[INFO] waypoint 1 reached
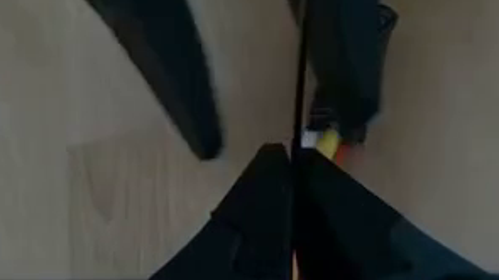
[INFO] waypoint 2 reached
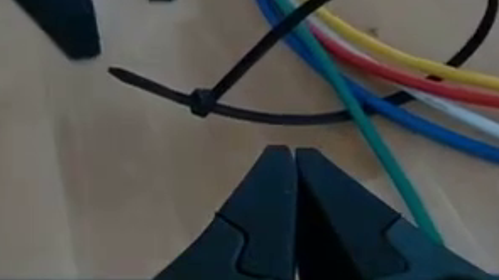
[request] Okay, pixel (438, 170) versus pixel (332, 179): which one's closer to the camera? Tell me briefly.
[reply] pixel (332, 179)
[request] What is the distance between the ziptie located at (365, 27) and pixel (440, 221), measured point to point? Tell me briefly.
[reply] ~3.7 inches
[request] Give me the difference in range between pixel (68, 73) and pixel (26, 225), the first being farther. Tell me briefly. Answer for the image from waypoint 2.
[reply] That's about 1.7 inches.
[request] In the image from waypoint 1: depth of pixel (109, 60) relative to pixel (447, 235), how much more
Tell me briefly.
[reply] Approximately 1.9 inches.
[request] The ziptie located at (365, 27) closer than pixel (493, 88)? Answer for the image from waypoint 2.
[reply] No.
